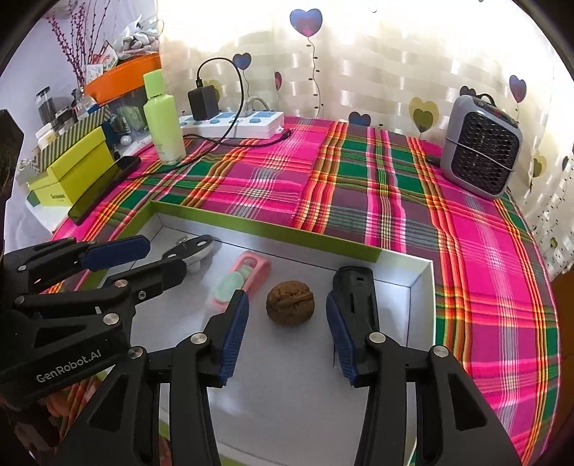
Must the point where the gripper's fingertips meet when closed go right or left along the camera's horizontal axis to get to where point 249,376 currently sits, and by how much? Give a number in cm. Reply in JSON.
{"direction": "left", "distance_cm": 2.3}

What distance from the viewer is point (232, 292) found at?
0.131 metres

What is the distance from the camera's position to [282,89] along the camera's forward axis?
1.248 feet

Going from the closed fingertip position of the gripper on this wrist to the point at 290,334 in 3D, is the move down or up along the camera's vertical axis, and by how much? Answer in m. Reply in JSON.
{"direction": "down", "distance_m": 0.024}

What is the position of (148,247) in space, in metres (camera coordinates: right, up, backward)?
(-0.106, -0.006, -0.148)

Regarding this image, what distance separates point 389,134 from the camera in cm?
33.9

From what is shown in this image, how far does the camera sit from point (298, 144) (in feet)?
0.999

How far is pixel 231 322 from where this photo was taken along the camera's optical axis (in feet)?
0.290

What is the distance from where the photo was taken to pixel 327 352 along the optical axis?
12.3 centimetres

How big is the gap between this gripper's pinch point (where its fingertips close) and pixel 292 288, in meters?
0.009

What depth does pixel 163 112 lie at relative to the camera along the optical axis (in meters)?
0.237

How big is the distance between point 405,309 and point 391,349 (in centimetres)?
8.2

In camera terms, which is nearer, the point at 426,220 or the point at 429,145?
the point at 426,220

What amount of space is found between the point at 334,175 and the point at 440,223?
0.132 m

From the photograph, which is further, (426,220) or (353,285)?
(426,220)

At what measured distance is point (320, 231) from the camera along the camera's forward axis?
19.0 centimetres

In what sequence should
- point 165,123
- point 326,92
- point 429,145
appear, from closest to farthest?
point 165,123 < point 429,145 < point 326,92

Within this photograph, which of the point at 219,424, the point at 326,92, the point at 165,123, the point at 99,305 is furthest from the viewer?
the point at 326,92

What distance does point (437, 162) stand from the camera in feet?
0.887

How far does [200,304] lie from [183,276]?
0.109 ft

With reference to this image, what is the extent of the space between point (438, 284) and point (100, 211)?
0.412 meters

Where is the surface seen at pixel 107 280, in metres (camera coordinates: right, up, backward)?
(-0.088, -0.020, -0.082)

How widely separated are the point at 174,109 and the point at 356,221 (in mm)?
287

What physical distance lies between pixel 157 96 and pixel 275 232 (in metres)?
0.268

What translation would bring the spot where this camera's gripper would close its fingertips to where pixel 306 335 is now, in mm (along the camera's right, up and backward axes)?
(12, -24, -2)

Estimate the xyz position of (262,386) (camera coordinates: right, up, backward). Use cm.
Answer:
(-1.4, -8.8, -11.1)
